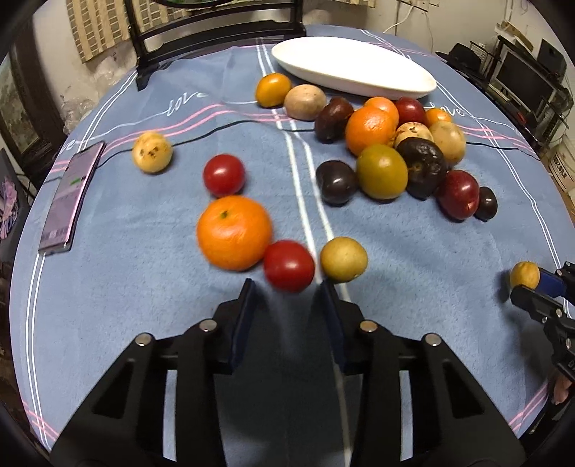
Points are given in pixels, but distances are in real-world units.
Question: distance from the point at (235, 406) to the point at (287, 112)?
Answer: About 0.246 meters.

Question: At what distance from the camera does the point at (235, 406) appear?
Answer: Roughly 0.091 meters.

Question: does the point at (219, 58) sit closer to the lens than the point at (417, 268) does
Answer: no

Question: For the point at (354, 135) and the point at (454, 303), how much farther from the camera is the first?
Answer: 0.044 meters, approximately.

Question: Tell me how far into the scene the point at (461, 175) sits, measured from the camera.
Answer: The point at (461, 175) sits about 0.129 meters away.

